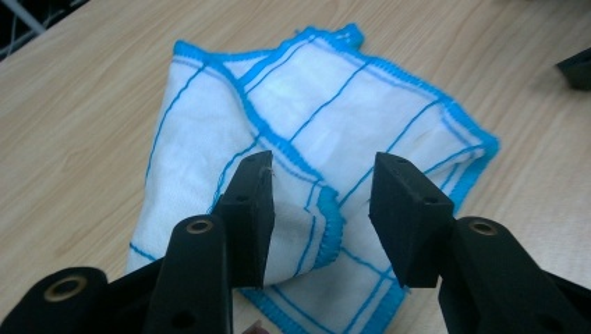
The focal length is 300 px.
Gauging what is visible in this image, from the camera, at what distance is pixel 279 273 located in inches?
5.27

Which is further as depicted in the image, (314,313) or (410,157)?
(410,157)

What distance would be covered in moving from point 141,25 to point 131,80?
0.07 meters

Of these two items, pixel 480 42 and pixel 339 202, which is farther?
pixel 480 42

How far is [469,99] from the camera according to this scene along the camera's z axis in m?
0.17

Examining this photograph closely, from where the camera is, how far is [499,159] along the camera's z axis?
0.15 m

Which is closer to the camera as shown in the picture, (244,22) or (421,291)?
(421,291)

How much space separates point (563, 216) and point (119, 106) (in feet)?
0.92

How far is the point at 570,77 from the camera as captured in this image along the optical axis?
6.05 inches

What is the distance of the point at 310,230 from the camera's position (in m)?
0.14

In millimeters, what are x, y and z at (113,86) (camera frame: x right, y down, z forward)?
(-147, -65, 243)

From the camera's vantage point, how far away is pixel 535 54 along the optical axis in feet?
0.57

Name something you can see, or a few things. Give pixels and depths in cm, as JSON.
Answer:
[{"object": "white-and-blue cloth", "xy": [307, 131], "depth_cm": 17.7}]

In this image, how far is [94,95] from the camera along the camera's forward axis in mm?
243

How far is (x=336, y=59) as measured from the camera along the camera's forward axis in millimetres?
200

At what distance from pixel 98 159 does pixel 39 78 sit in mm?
139

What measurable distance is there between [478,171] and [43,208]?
0.848 feet

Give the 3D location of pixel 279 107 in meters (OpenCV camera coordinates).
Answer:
(-0.010, -0.037, 0.188)
